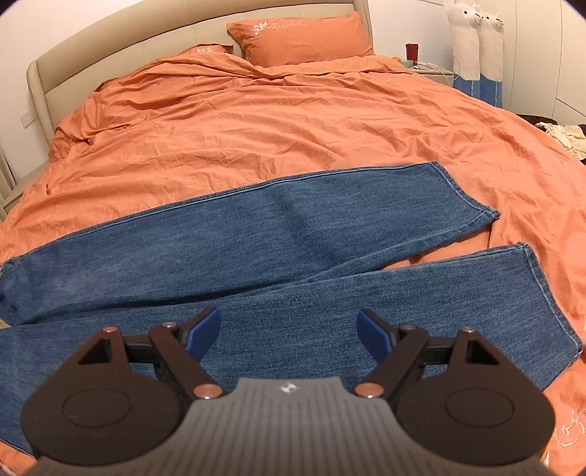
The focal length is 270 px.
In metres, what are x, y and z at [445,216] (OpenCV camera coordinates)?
(0.195, -0.038, 0.299)

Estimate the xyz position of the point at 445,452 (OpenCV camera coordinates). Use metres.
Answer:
(0.029, 0.038, 0.033)

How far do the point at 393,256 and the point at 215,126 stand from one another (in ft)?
1.765

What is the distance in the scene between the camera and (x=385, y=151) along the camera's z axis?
0.419 m

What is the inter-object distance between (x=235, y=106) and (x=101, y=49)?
0.996m

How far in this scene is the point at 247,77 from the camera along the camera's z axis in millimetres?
867

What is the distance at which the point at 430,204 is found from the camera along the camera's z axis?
316 millimetres

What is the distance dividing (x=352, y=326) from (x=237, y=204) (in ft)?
0.772

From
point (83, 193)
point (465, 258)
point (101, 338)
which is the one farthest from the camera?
point (83, 193)

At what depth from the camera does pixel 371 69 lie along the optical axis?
0.875m

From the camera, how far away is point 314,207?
13.14 inches

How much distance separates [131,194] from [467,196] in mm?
556

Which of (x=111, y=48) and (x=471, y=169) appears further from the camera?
(x=111, y=48)

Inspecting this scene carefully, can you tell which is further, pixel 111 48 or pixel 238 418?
pixel 111 48

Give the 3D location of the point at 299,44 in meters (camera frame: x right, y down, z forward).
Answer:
(0.047, -0.875, 0.936)

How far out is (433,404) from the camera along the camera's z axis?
4.8cm

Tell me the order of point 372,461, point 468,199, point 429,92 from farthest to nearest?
point 429,92, point 468,199, point 372,461

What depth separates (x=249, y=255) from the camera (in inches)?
11.78

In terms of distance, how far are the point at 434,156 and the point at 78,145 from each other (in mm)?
1131

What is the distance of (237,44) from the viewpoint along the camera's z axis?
100.9 cm

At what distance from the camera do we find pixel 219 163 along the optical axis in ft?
1.520

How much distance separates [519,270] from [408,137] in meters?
0.311
